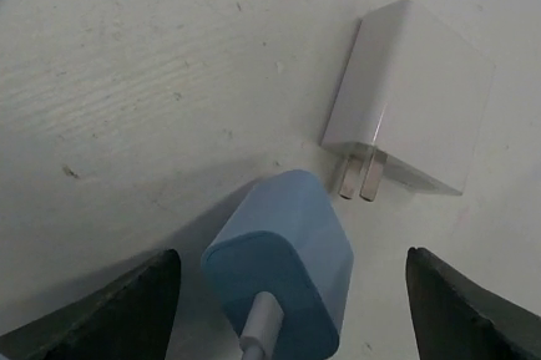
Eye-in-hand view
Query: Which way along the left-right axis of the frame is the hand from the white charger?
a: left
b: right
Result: a: left
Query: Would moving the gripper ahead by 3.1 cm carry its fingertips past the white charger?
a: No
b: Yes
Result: a: No
